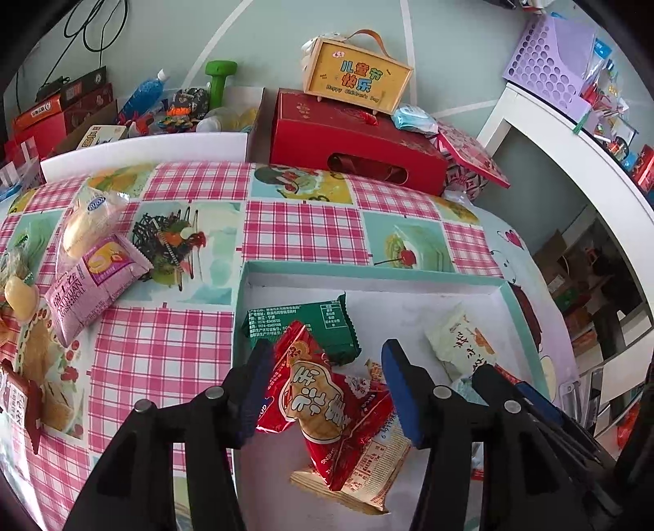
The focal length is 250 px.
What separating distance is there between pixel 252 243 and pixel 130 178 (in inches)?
7.81

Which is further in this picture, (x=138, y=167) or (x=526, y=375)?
(x=138, y=167)

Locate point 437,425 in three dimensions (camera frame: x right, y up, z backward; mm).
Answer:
(34, -43, -61)

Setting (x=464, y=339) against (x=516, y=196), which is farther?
(x=516, y=196)

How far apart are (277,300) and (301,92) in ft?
1.685

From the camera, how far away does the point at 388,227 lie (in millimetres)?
280

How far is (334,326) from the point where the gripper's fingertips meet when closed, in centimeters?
4.2

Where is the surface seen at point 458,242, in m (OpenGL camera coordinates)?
(0.182, 0.054, -0.309)

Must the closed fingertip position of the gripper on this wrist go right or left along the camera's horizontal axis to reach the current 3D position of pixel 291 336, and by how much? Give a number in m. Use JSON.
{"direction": "left", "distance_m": 0.021}

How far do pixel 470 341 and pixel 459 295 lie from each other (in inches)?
2.74

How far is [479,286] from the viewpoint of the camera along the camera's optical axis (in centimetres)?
25.2

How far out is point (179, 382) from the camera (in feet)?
0.477

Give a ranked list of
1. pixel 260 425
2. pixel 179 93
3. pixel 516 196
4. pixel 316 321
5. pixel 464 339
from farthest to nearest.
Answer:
pixel 516 196, pixel 179 93, pixel 464 339, pixel 316 321, pixel 260 425

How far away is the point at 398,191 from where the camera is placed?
328mm

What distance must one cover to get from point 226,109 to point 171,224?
29.1cm

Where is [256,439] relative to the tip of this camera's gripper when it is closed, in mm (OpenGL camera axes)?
(-46, -69, -7)

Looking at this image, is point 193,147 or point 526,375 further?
point 193,147

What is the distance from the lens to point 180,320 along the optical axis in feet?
0.561

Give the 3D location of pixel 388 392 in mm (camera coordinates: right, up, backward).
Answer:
(36, -65, -133)

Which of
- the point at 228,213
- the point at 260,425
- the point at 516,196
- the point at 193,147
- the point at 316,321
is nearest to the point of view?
the point at 260,425

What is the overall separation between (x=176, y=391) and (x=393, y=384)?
14.5 centimetres

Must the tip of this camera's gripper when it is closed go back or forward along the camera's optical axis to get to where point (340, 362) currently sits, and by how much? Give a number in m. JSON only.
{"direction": "forward", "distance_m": 0.039}

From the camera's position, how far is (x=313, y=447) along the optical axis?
0.100 meters

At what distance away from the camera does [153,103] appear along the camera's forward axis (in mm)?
353

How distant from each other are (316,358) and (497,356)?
213 mm

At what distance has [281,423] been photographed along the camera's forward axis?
108mm

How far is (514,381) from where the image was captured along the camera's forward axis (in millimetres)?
189
